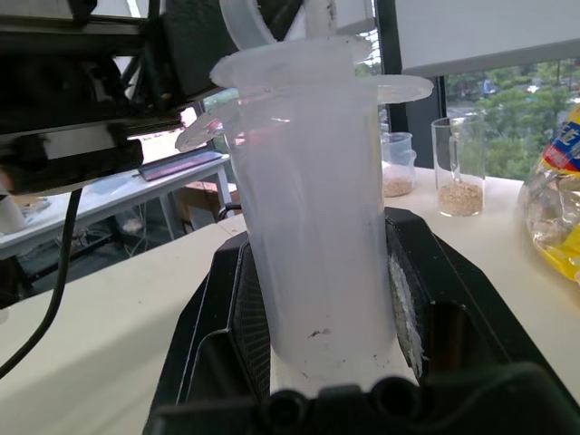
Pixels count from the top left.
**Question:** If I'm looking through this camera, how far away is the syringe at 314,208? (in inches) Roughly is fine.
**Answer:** 3 in

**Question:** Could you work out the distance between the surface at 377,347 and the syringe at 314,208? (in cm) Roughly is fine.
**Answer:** 4 cm

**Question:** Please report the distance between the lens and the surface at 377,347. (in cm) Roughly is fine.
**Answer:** 8 cm

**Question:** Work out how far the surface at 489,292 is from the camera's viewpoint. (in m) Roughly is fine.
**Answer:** 0.07 m

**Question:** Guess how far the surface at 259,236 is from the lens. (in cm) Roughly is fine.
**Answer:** 8 cm

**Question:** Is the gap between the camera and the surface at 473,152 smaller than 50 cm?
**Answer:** yep

